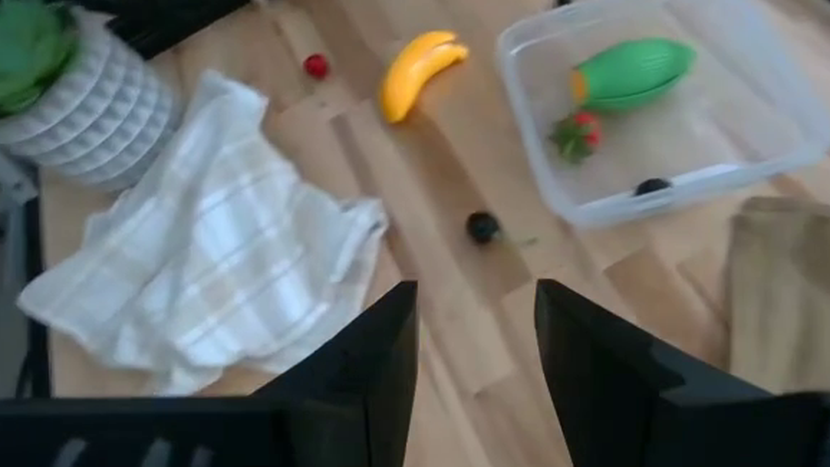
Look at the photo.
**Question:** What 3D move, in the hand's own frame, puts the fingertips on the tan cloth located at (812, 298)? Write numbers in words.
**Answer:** right by twenty-two centimetres, down by nine centimetres, forward by sixteen centimetres

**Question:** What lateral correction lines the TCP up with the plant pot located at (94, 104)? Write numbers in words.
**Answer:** left by twenty-nine centimetres

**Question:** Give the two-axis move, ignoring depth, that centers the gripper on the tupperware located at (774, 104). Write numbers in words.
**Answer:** right by twenty-four centimetres, up by one centimetre

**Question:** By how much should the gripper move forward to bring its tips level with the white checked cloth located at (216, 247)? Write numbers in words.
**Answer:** twenty-two centimetres

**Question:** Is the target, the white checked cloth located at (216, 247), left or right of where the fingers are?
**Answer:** left

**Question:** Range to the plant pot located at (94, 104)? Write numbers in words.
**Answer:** thirty-eight centimetres

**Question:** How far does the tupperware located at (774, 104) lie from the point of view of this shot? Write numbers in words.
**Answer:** thirty-five centimetres

